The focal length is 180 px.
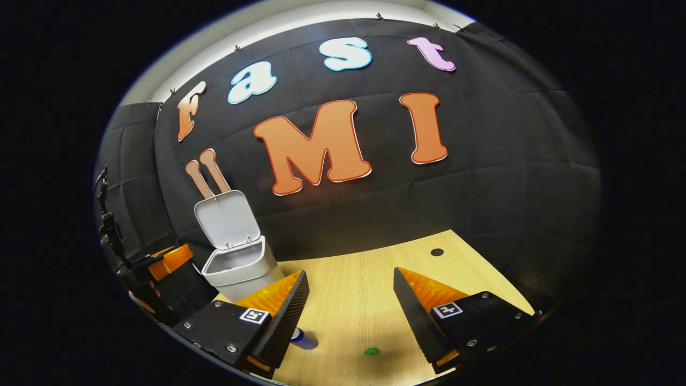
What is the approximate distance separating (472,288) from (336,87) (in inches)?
28.47

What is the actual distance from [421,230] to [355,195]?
0.946 feet

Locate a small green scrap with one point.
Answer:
(371,351)

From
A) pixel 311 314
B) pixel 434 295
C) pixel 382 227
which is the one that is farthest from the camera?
pixel 382 227

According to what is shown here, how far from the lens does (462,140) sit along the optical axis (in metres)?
0.437

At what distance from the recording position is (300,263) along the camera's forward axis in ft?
2.013

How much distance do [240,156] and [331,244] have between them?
46.3 centimetres

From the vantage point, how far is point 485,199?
501mm

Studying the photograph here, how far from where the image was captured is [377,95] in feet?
1.327

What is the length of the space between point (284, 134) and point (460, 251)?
689 millimetres

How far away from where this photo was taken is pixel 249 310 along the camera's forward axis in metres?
0.066

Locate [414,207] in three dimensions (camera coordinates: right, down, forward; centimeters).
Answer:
(23.5, 3.6, 53.2)

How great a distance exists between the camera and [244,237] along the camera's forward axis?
404 mm

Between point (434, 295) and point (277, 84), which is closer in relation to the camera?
point (434, 295)

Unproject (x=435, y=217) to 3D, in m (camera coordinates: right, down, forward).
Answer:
(0.328, 0.082, 0.546)

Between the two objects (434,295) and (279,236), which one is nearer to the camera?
(434,295)

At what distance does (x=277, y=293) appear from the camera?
0.100m

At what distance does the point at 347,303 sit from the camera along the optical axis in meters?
0.382
